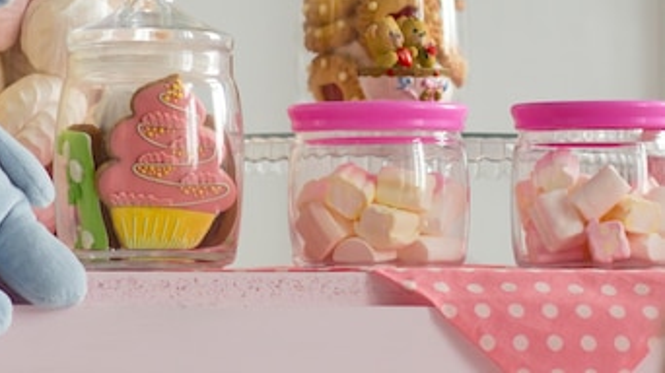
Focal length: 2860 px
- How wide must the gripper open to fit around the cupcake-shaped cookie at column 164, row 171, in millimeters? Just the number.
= 77
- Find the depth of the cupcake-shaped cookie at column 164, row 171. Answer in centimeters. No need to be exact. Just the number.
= 166
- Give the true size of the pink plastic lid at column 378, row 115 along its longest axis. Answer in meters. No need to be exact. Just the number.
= 0.10
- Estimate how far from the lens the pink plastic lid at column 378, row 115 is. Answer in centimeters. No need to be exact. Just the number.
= 170
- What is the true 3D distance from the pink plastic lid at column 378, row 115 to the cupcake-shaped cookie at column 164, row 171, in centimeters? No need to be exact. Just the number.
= 14
